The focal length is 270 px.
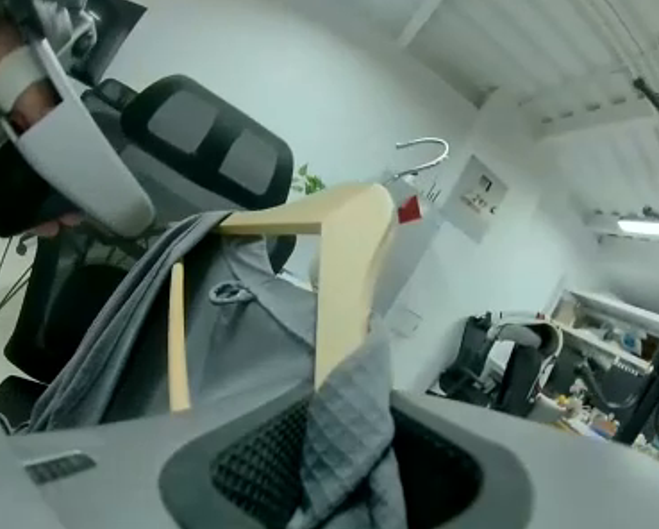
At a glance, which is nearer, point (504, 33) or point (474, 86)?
point (504, 33)

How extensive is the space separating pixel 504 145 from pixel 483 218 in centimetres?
70.0

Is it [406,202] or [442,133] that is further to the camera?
[442,133]

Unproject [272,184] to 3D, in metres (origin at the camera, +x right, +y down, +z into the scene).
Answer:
(-0.122, -0.167, 0.549)

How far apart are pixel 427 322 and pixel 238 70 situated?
247.5 cm

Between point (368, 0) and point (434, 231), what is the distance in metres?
1.952

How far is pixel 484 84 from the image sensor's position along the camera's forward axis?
6.265 feet

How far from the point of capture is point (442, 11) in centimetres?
143.2

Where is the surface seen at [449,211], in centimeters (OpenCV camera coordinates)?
(93.3, -40.6, 195.6)

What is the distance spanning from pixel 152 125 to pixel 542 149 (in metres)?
2.988

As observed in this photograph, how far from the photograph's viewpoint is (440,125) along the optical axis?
1978 millimetres

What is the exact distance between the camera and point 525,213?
83.23 inches

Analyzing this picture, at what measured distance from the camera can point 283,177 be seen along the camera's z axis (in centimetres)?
55.0

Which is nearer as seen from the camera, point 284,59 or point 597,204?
point 284,59

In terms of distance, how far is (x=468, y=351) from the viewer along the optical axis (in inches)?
82.41

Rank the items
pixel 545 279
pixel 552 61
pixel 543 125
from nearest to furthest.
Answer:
pixel 552 61 → pixel 543 125 → pixel 545 279

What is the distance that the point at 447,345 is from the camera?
2.205 metres

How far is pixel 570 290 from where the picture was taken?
7.909 feet

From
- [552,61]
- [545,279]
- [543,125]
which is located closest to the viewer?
[552,61]

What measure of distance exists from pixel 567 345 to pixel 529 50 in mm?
3019

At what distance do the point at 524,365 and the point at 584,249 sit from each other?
266.4cm

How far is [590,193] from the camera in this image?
215.1 centimetres

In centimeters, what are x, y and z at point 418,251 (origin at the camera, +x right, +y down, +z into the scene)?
(56.1, -8.1, 163.4)
